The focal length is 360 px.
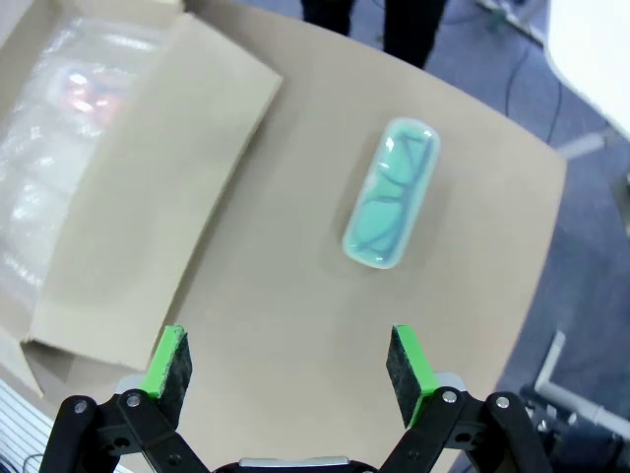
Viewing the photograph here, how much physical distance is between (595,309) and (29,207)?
1889 mm

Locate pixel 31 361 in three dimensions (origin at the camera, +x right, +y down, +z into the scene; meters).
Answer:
(-0.373, 0.154, 0.340)

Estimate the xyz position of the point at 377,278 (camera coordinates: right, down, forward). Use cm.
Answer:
(6.4, 3.6, 36.3)

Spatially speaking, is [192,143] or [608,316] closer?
[192,143]

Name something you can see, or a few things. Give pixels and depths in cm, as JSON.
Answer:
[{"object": "mint green case", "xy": [391, 205], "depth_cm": 35.1}]

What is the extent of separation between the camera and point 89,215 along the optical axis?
0.267 metres

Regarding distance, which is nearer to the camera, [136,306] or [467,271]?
[136,306]

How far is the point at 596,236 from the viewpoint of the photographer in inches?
49.47

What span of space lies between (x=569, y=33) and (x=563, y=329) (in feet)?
4.124

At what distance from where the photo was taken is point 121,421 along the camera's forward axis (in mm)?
82

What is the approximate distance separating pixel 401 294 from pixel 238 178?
208 mm

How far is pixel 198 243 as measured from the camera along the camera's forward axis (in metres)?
0.355

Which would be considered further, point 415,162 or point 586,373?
point 586,373

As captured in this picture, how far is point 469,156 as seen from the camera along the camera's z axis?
1.232 ft

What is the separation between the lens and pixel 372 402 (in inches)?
14.08

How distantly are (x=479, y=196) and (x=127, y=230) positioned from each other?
368mm

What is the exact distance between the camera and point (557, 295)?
1235mm

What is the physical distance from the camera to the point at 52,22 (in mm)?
319
